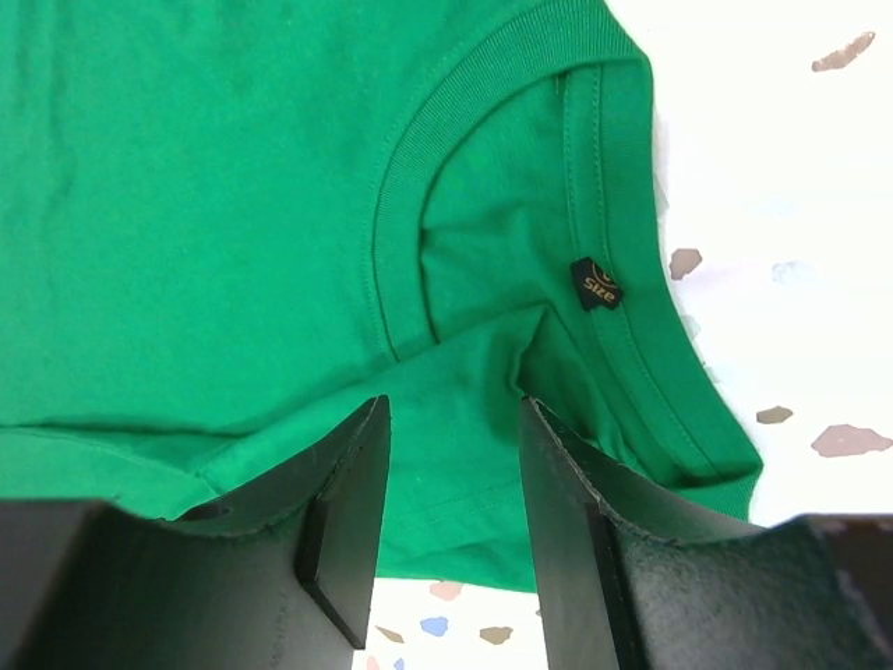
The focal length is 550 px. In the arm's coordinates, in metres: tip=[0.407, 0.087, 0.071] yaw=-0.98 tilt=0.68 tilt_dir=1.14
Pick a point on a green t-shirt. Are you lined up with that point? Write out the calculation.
Green t-shirt: at (283, 212)
Where the gripper would land if it went straight down: (501, 362)
Error right in the image ~ -0.096 m
Error up in the image ~ 0.046 m
Image right, in the arm's axes = (cos(yaw), sin(yaw)) = (cos(-0.98), sin(-0.98)) = (0.557, -0.830)
Image up, in the arm's axes = (-sin(yaw), cos(yaw)) = (0.830, 0.557)
Move = error right * image right + error up * image up = -0.096 * (0.557, -0.830) + 0.046 * (0.830, 0.557) = (-0.015, 0.105) m
New position = tip + move = (0.407, 0.087) + (-0.015, 0.105) = (0.392, 0.192) m
Length of the move = sqrt((-0.015)**2 + 0.105**2) = 0.106 m
Lined up (within 0.02 m)? 0.106 >= 0.02, so no
